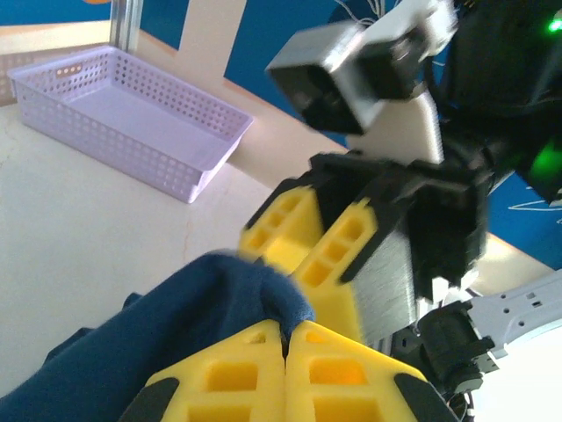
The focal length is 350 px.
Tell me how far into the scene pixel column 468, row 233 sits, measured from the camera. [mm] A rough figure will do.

Maybe 144 millimetres.

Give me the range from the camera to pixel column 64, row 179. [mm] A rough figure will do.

Depth: 510 millimetres.

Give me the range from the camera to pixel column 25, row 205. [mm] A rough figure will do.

454 millimetres, roughly.

